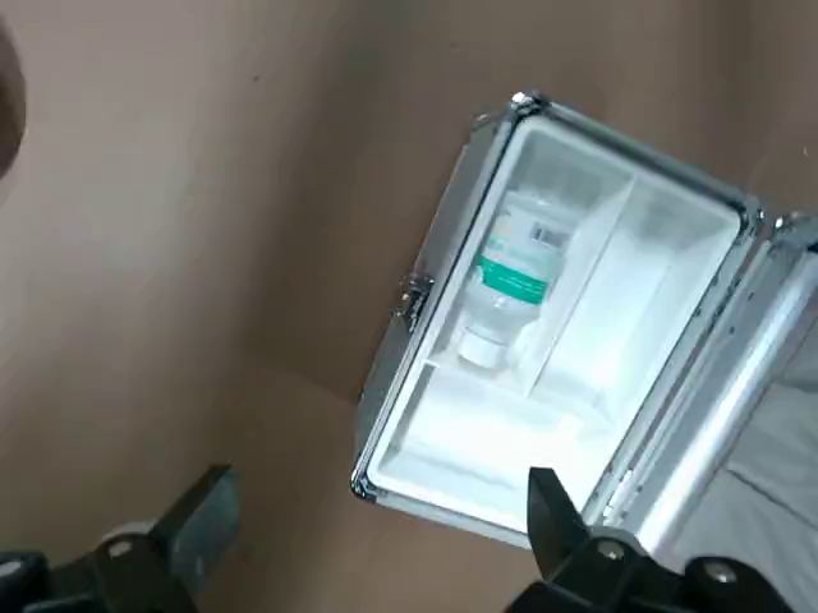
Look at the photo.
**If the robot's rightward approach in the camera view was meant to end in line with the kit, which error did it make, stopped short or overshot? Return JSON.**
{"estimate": "stopped short"}

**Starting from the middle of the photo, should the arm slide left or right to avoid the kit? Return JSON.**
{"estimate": "left"}

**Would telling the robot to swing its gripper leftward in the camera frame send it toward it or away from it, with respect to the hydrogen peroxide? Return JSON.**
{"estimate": "away from it"}

